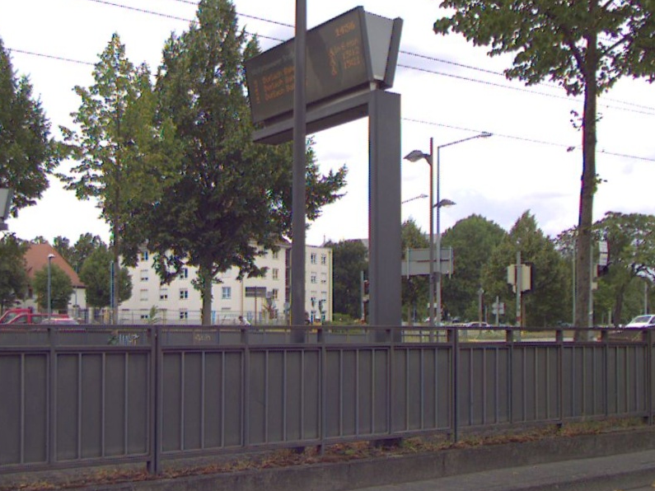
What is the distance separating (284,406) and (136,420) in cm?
124

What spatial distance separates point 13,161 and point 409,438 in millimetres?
22705

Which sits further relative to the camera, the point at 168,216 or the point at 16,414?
the point at 168,216

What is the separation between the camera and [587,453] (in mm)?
7765

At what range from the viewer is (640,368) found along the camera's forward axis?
8.84m

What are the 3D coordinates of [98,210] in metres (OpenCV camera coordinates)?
(-8.69, -1.33, 30.03)

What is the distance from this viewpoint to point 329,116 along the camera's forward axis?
24.2 feet

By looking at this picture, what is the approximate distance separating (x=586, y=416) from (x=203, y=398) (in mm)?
4359

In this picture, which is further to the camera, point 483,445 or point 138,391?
point 483,445

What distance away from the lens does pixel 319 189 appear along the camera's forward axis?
3565cm

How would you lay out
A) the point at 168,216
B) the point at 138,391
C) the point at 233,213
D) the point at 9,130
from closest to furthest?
the point at 138,391, the point at 9,130, the point at 168,216, the point at 233,213

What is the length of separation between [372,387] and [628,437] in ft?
10.8

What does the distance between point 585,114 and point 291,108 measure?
4.23 metres

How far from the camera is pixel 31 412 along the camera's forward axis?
463 centimetres

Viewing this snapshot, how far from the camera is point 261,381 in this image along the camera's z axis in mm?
5771

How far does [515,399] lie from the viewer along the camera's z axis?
7.55m

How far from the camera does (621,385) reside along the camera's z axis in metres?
8.66

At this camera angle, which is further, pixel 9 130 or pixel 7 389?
pixel 9 130

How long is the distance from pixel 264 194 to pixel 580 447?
84.9 feet

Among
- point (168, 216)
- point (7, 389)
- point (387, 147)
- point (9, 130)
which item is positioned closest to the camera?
point (7, 389)

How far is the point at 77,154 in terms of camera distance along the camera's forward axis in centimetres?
1804

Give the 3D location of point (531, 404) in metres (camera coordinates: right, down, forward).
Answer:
(1.82, 1.39, 7.71)

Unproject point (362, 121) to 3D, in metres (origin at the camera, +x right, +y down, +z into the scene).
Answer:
(0.26, -0.96, 6.82)
